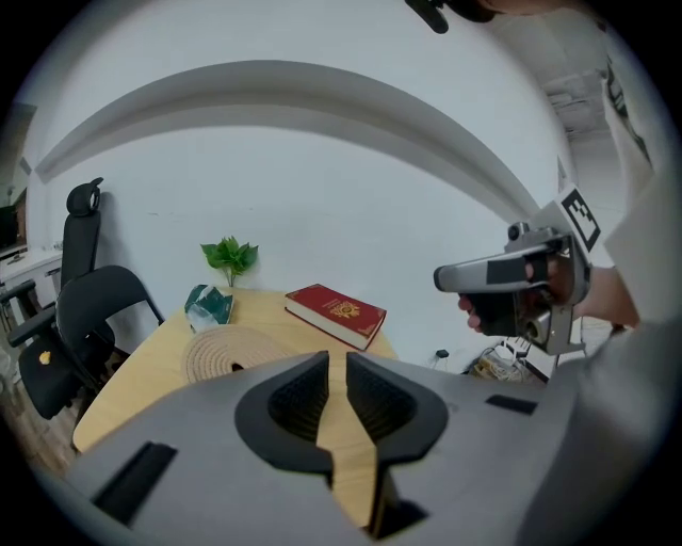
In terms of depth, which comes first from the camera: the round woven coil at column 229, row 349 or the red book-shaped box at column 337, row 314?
round woven coil

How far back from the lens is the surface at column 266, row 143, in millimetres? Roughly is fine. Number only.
436

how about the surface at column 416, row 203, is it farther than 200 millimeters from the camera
Yes.

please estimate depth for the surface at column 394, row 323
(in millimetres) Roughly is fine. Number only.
758

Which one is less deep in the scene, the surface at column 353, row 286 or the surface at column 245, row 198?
surface at column 245, row 198

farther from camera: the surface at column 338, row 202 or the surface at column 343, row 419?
surface at column 338, row 202

